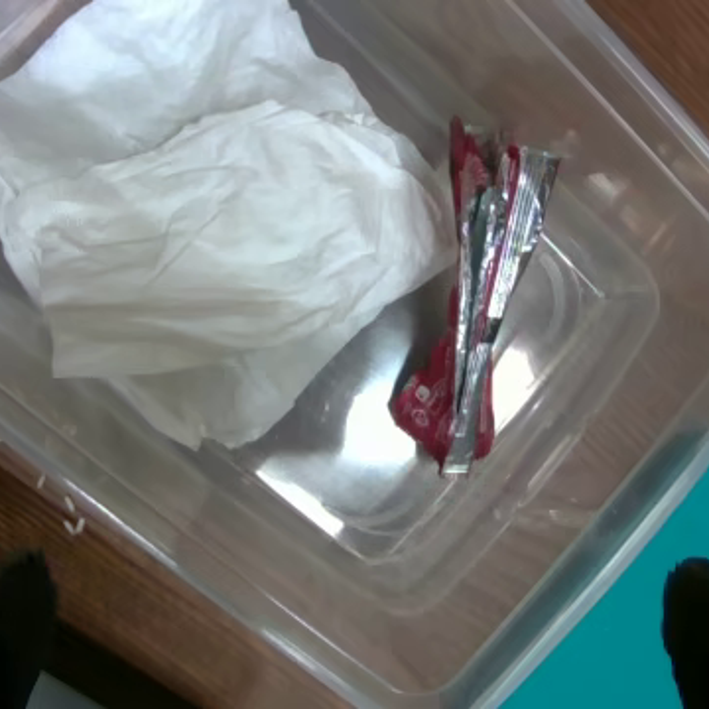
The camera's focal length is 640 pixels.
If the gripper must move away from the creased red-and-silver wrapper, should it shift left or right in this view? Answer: left
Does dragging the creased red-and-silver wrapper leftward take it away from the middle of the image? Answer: no
